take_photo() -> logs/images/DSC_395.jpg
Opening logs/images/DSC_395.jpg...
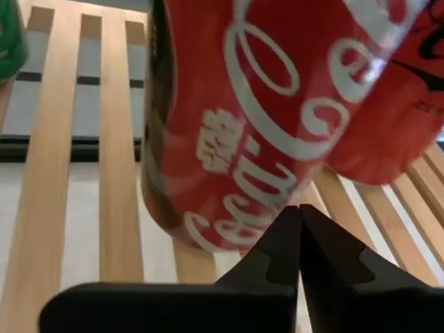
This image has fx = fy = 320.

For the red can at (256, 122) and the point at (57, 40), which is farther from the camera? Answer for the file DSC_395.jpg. The point at (57, 40), by depth.
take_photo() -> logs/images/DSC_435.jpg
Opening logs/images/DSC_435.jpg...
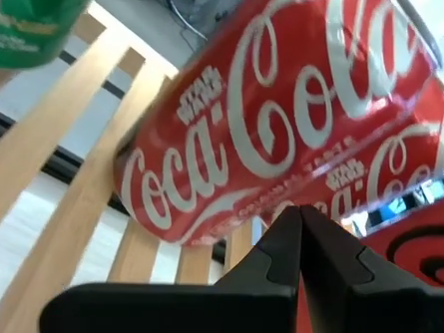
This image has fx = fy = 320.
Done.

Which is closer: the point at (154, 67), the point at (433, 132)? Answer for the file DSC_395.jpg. The point at (154, 67) sits closer.
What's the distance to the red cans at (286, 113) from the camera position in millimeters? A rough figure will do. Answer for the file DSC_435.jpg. Its depth is about 97 mm.
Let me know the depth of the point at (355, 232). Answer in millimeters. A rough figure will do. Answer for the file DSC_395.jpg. It's roughly 156 mm from the lens.
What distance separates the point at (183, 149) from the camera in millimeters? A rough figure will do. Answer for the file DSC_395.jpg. It's roughly 96 mm from the lens.
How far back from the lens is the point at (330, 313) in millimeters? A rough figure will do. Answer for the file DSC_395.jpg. 66 mm, roughly.
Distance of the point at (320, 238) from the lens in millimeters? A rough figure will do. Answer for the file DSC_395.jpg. The depth is 75 mm.
